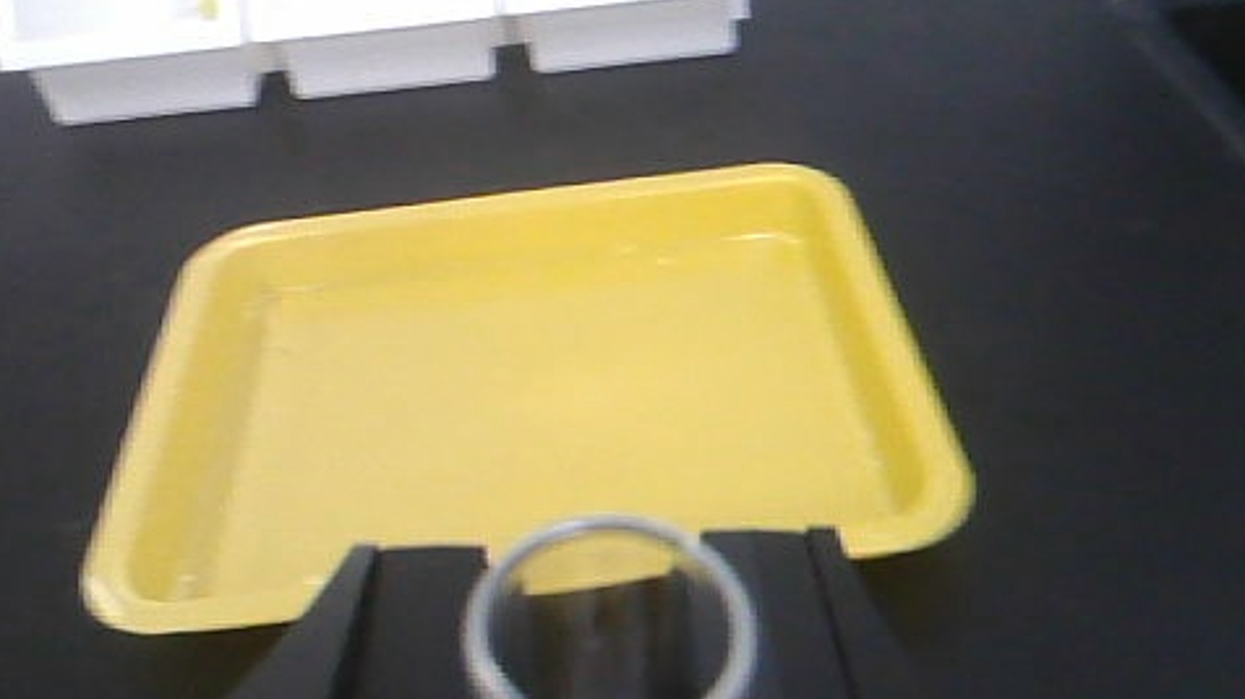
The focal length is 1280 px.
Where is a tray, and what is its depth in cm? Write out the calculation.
Position in the image: (682, 350)
Edges: (127, 437), (915, 348)
Size in pixels = sqrt((915 - 127)**2 + (437 - 348)**2) = 793 px
True size ~ 33.7 cm
Depth = focal length * true size / size in pixels = 1280 * 33.7 / 793 = 54.4 cm
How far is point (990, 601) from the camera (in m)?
0.47
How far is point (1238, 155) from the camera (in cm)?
68.1
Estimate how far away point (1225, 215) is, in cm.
63.8
